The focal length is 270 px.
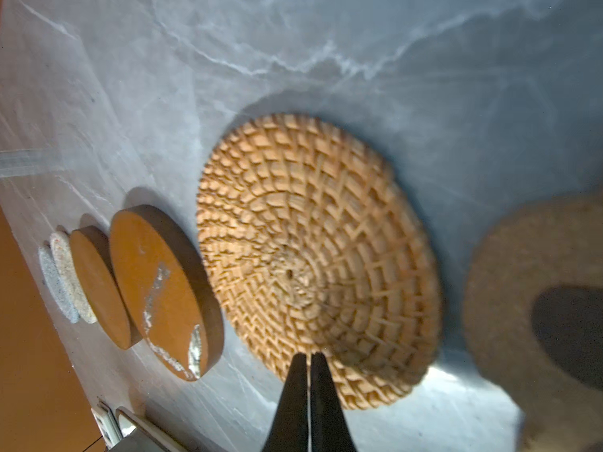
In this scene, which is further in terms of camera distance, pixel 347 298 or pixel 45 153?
pixel 45 153

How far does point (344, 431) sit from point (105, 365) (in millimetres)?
451

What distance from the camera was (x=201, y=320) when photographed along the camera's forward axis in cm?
14.3

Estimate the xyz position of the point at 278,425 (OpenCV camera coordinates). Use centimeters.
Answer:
(-0.5, 4.5, 6.6)

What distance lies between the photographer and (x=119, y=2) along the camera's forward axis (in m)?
0.12

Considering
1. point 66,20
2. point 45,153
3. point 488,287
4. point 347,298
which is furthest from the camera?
point 45,153

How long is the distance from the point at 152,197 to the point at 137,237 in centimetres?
2.4

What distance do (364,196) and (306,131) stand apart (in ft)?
0.08

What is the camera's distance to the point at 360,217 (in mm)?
76

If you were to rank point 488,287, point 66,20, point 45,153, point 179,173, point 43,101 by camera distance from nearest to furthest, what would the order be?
point 488,287 → point 179,173 → point 66,20 → point 43,101 → point 45,153

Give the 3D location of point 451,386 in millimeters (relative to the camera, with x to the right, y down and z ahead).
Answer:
(46, 45, 81)

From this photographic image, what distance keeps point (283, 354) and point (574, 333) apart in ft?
0.32

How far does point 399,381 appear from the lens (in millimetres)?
86

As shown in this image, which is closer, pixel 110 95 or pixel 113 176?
pixel 110 95

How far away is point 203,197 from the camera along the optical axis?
12.0 cm

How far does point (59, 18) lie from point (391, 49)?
0.21m

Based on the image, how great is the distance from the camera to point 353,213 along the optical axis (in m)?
0.08

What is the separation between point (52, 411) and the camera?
62.2 cm

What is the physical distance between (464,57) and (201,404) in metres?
0.25

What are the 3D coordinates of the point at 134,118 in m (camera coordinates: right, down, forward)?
(-0.090, -0.055, 0.147)

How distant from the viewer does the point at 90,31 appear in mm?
148

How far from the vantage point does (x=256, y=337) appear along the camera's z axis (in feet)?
0.41

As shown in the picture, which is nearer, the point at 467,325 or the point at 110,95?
the point at 467,325
